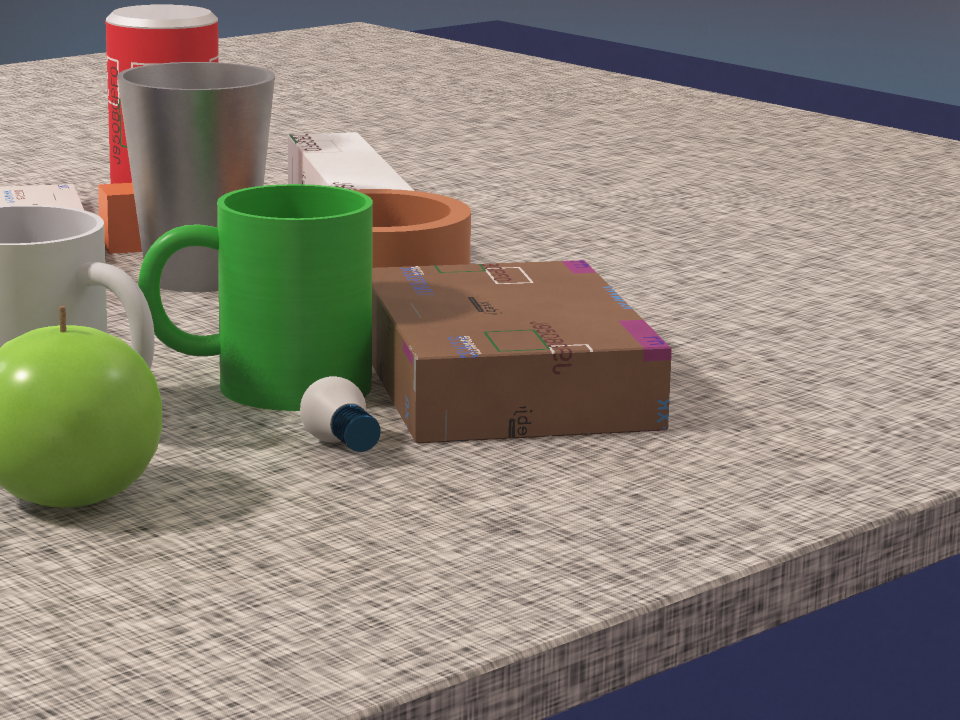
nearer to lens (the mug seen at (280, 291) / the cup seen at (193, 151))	The mug
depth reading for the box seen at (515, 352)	1.024 meters
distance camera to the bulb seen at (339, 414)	1.000 meters
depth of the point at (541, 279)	1.142 meters
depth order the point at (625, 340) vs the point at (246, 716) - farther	The point at (625, 340)
